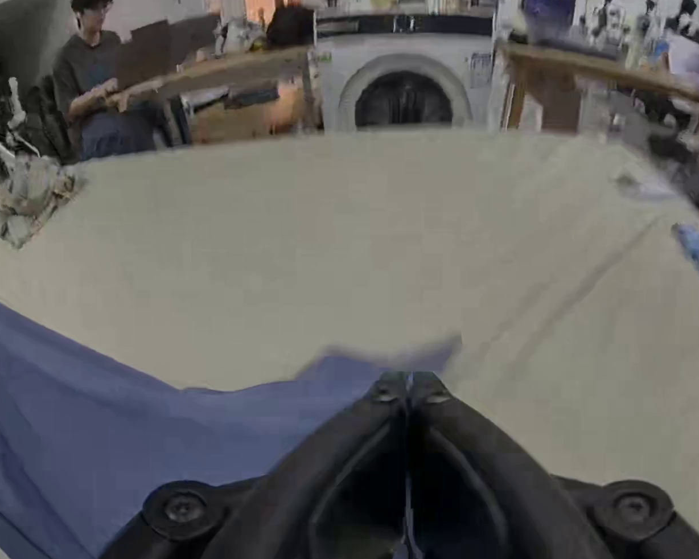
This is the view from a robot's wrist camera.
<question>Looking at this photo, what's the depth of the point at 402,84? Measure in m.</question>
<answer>0.937 metres, roughly.</answer>
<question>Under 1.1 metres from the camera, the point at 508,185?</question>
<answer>yes</answer>
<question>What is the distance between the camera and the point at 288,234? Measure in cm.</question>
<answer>Approximately 46.3 centimetres.</answer>
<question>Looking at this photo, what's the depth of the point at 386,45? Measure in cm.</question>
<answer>I'd say 82.0 centimetres.</answer>
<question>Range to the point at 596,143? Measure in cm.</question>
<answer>Its depth is about 58.3 centimetres.</answer>
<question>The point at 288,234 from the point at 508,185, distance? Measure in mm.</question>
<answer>approx 370 millimetres</answer>
